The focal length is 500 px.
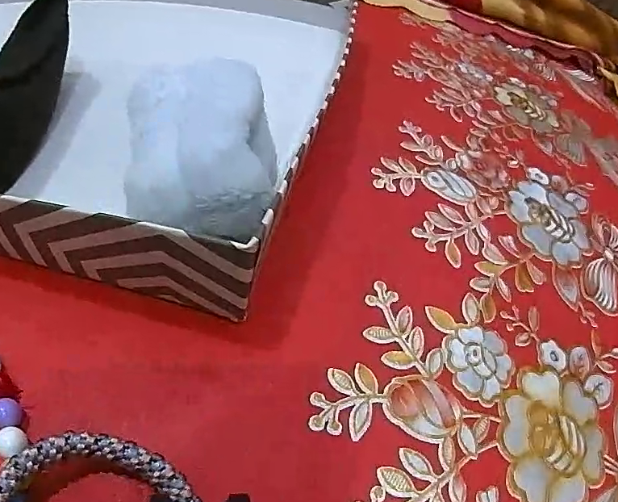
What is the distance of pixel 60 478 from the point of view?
0.365 feet

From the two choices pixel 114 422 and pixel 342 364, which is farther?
pixel 342 364

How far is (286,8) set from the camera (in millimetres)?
290

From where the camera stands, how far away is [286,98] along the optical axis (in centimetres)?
23.2

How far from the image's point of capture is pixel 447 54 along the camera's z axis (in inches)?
12.37

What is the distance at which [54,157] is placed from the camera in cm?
18.7

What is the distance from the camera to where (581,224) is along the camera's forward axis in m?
0.225

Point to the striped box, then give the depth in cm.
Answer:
(55, 232), 13.2 cm

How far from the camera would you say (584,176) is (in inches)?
10.07

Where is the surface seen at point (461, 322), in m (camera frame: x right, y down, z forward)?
(0.055, 0.022, 0.170)

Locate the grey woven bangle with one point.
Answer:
[96,449]

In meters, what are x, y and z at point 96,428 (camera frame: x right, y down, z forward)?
(-0.059, 0.048, 0.123)

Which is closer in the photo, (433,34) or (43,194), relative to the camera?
(43,194)

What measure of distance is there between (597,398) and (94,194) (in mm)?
205

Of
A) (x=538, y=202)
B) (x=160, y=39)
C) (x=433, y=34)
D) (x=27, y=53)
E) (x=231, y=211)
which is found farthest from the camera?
(x=433, y=34)

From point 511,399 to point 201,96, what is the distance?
0.468 feet

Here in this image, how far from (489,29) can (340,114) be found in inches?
8.83

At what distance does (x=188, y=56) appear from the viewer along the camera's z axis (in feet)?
0.821

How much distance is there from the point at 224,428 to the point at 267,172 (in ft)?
0.240

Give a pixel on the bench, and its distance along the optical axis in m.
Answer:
(547,313), 0.182 m
